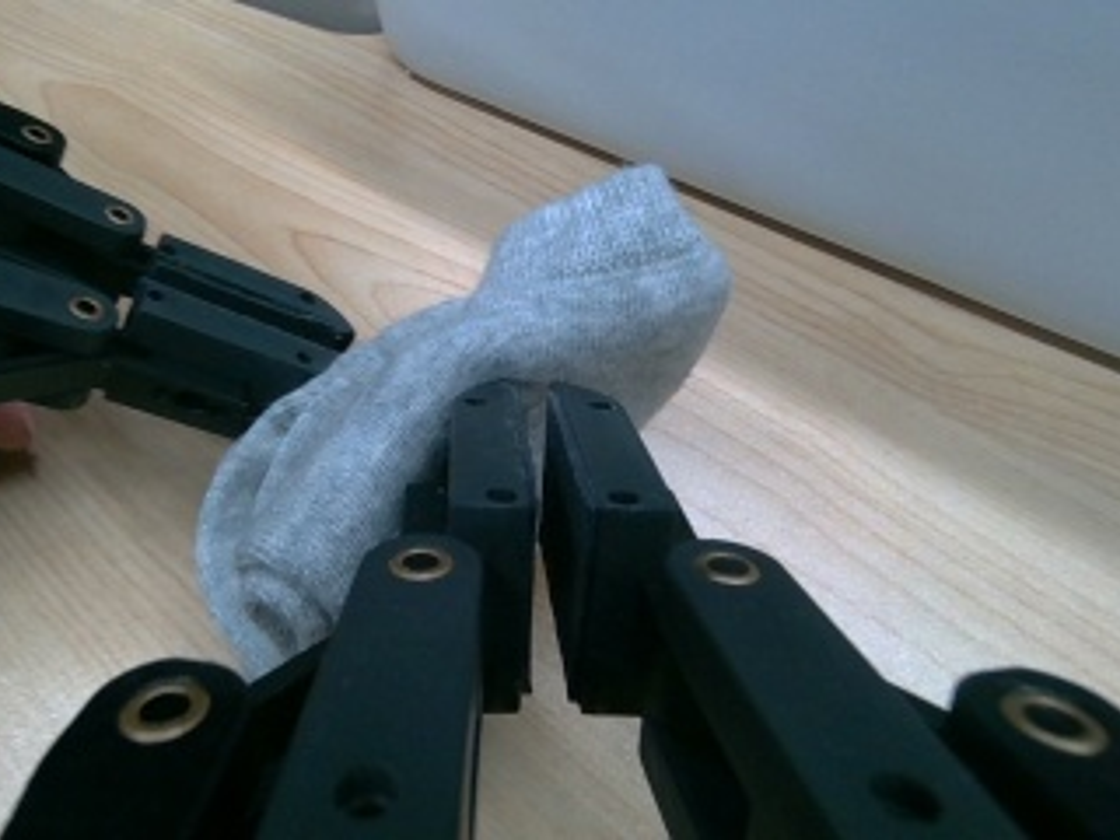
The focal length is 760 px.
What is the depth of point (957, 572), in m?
0.132
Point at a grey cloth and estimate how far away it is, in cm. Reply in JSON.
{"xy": [589, 313], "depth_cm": 9.0}
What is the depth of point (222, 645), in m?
0.135
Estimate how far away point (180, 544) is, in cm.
14.8
